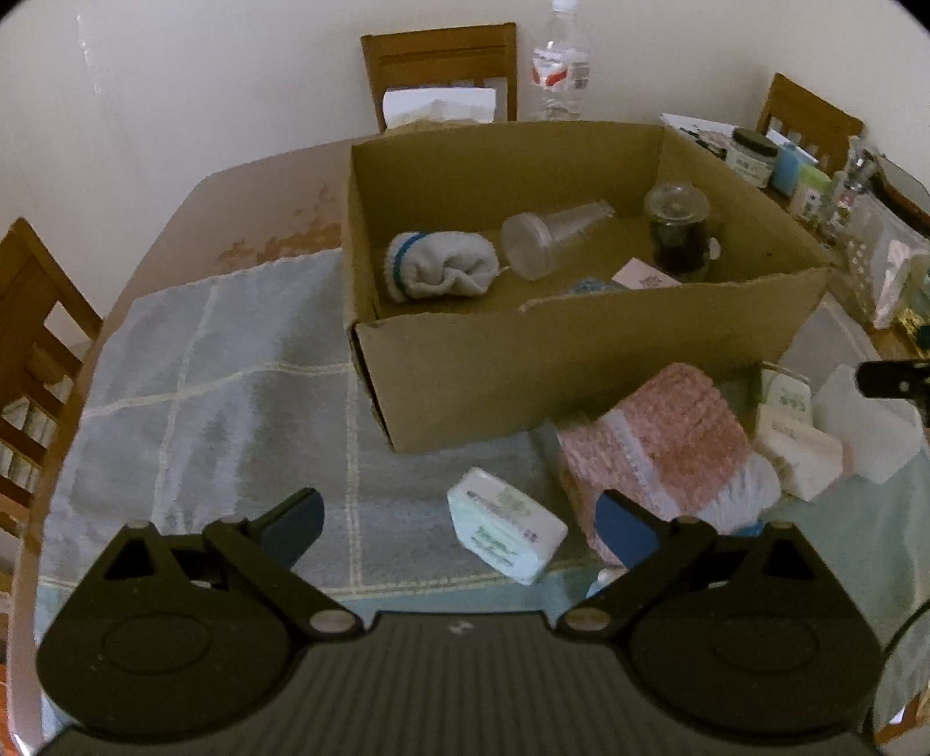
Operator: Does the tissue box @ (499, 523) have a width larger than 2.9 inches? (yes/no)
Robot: No.
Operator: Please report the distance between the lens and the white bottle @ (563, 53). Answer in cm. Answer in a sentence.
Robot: From the viewpoint of this photo, the white bottle @ (563, 53) is 36.4 centimetres away.
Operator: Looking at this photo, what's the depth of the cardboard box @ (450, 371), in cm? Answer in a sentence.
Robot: The cardboard box @ (450, 371) sits 18.8 centimetres from the camera.
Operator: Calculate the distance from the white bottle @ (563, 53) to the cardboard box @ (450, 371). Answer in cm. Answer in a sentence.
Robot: The segment joining the white bottle @ (563, 53) and the cardboard box @ (450, 371) has a length of 42.5 centimetres.
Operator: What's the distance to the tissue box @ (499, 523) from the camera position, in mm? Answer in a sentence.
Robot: The tissue box @ (499, 523) sits 158 millimetres from the camera.
